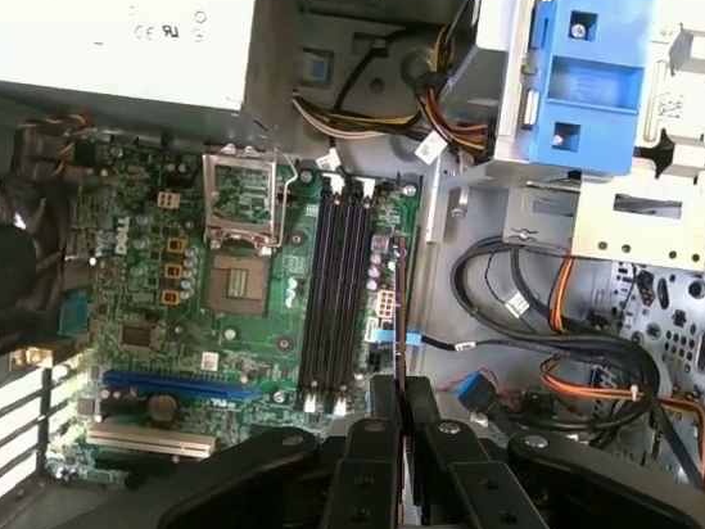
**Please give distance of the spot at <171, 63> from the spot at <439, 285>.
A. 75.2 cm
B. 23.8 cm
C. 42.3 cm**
B.

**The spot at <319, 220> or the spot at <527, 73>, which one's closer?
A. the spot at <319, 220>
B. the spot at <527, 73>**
B.

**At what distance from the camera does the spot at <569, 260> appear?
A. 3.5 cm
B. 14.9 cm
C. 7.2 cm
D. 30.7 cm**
D.

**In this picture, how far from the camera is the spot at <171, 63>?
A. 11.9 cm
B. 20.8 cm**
B.

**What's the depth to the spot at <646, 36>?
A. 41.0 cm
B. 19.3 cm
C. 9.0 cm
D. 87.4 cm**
B.

